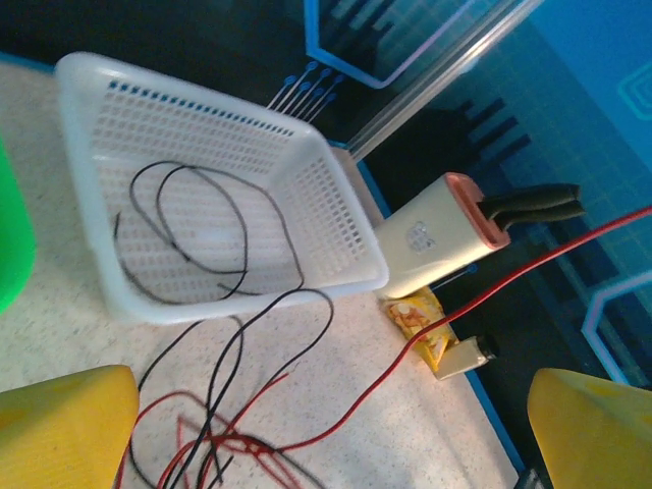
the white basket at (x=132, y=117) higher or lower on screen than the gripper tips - higher
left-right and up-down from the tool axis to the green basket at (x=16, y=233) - 19.9 centimeters left, 3.4 centimeters down
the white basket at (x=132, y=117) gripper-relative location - 21.1 centimeters left, 0.3 centimeters up, 35.8 centimeters forward
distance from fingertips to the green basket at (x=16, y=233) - 25.3 centimeters
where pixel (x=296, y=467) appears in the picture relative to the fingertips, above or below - below
